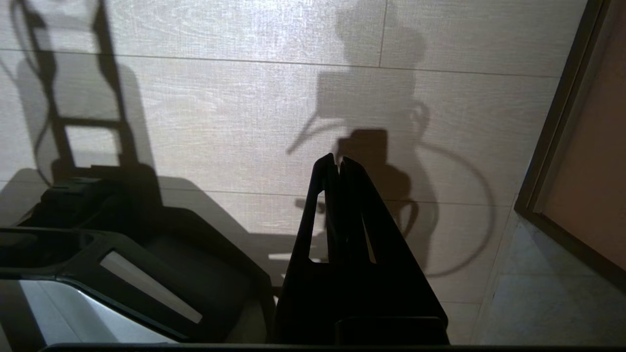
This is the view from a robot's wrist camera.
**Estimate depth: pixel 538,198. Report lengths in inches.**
About 17.8 in.

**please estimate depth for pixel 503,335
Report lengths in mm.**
I'd say 600 mm.

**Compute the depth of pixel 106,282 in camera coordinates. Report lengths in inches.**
I'd say 11.0 in.

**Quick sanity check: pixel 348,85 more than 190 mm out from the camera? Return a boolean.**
True

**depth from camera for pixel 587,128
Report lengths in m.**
Maybe 0.396 m.

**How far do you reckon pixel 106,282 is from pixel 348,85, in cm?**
Around 35.4 cm.

